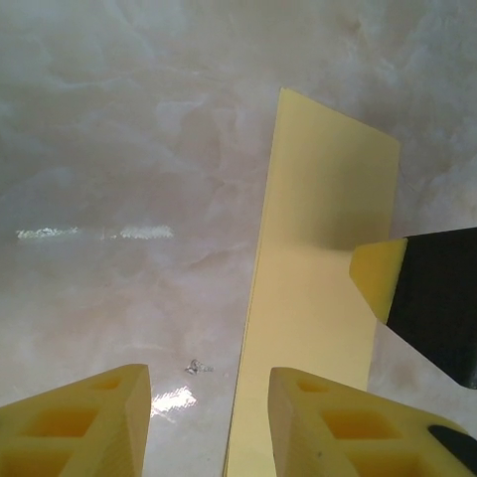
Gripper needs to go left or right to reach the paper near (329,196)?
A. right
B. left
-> A.
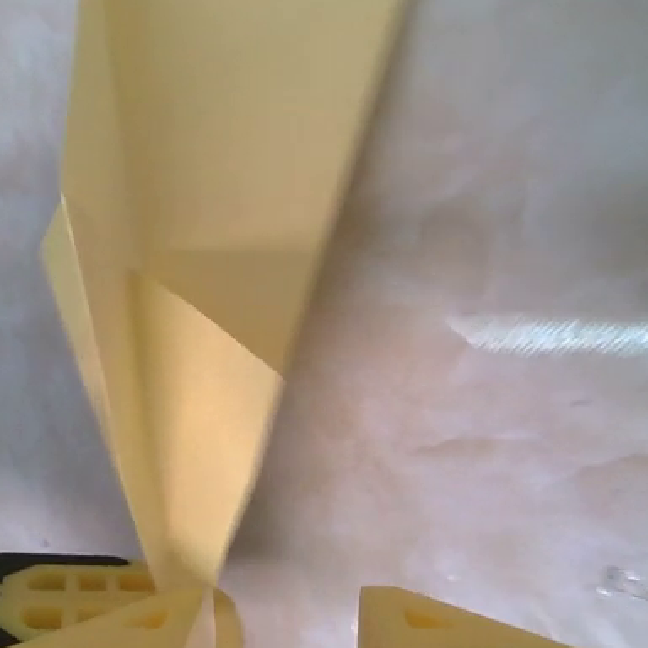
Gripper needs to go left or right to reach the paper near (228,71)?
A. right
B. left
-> B.
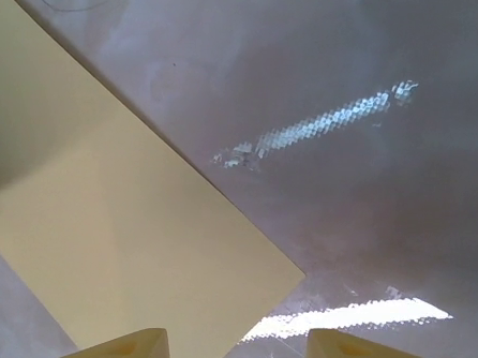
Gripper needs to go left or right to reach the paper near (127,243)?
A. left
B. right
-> A.
